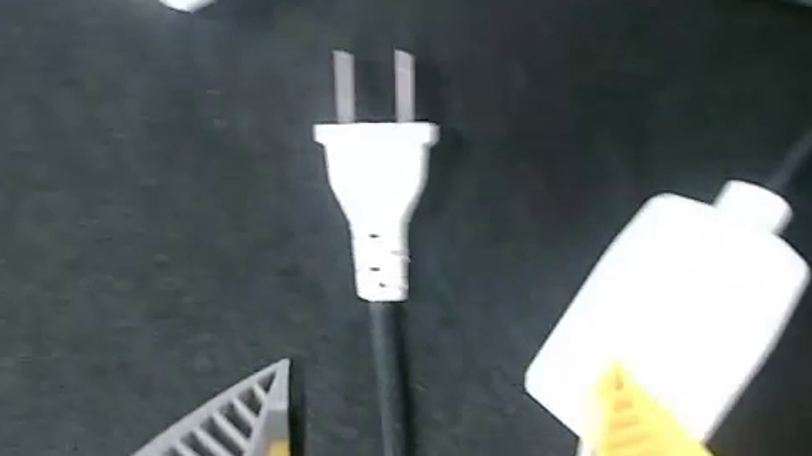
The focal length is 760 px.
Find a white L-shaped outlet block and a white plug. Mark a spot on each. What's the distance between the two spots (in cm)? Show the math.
White L-shaped outlet block: at (688, 300), depth ≈ 14.1 cm
White plug: at (375, 159), depth ≈ 15.9 cm
Gap across the image ≈ 6.3 cm
Depth gap = 15.9 - 14.1 = 1.8 cm
Total distance = √(gap across the image² + depth gap²) = √(6.3² + 1.8²) = 6.6 cm
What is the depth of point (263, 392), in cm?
11.6
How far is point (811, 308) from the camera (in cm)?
15.7
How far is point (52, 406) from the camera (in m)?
0.194
